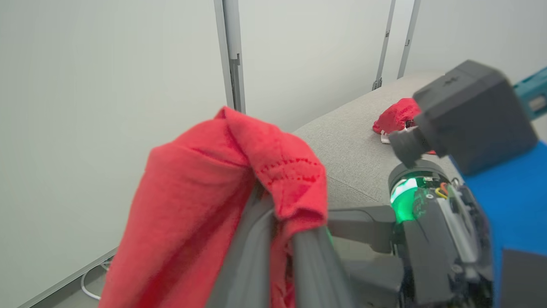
(1) depth check: the spot at (101, 251) beyond the spot at (279, 62)?
Solution: No
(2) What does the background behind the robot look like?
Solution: There are plain white panels with metal-coloured uprights behind a light grey surface.
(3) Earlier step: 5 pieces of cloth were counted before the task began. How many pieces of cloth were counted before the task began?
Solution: 5 pieces of cloth were counted.
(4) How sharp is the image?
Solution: Soft, with some blur up close
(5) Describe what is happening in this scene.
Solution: A gripper is holding up a piece of red fabric close to the camera. Dark robotic hardware with a glowing green part is on the right, next to something bright blue. Another red item lies on a light grey surface further back.
(6) If I drew a straight line from the spot at (497, 235) to the point at (351, 154), how long would it be? (Unit: centimeters)
Solution: 44.5
(7) Quick one: depth of the spot at (497, 235)? (Unit: centimeters)
Solution: 6.7
